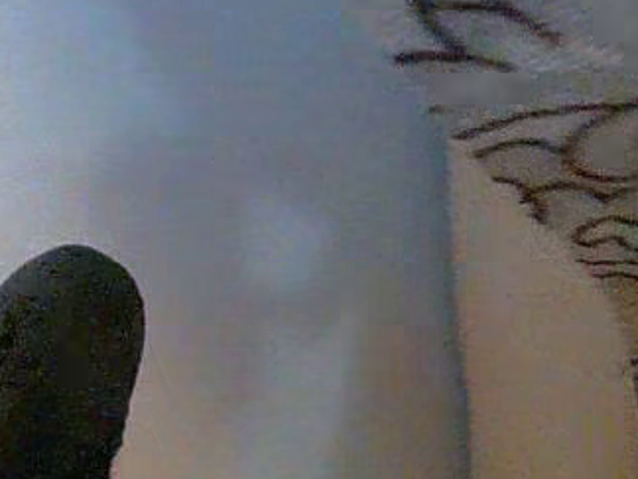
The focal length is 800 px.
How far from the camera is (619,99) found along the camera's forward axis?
8.2 centimetres

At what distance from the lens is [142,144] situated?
0.912 feet

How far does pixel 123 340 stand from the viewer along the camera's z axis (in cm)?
8.9

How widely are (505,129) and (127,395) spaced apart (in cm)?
5.0

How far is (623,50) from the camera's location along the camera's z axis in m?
0.077

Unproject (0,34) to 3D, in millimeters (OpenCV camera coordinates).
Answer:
(-97, -63, 244)

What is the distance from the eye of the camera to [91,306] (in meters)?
0.088

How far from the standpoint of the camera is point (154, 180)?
28.8 centimetres

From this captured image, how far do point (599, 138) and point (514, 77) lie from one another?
1.2cm

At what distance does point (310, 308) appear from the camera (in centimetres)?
35.1

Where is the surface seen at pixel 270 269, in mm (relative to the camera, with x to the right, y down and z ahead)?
(-20, 12, 331)

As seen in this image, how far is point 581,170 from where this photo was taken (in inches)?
3.50

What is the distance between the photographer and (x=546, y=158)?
8.9 cm

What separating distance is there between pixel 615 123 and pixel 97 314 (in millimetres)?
60

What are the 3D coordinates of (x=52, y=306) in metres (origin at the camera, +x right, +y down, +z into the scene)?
(-0.027, 0.007, 0.083)
